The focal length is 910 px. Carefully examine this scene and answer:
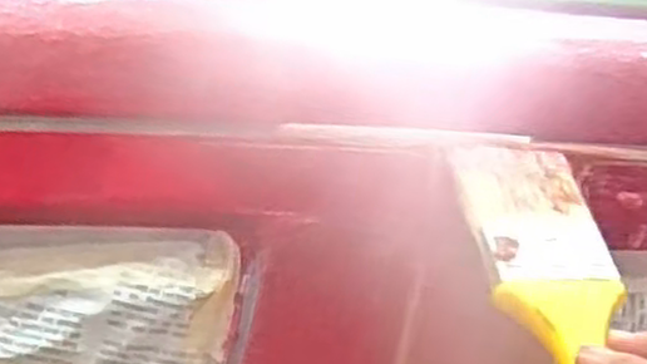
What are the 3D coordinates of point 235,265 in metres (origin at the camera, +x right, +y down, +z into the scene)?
(-0.034, 0.032, 0.347)

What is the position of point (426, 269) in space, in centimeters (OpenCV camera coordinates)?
(4.1, 3.5, 36.1)

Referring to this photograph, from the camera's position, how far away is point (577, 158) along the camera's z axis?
1.223 feet

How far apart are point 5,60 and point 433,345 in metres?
0.20

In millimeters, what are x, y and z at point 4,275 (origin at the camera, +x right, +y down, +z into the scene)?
(-120, 35, 331)

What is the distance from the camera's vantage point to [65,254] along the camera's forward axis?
337 millimetres

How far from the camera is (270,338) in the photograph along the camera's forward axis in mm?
347

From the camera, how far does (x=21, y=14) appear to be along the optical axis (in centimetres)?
34.8

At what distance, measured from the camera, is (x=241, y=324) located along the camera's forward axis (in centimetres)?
34.7

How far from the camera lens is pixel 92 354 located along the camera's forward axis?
1.081ft

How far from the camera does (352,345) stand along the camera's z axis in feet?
1.17

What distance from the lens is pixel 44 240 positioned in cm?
33.6

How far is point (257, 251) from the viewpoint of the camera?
0.35 meters

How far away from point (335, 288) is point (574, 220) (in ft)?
0.30
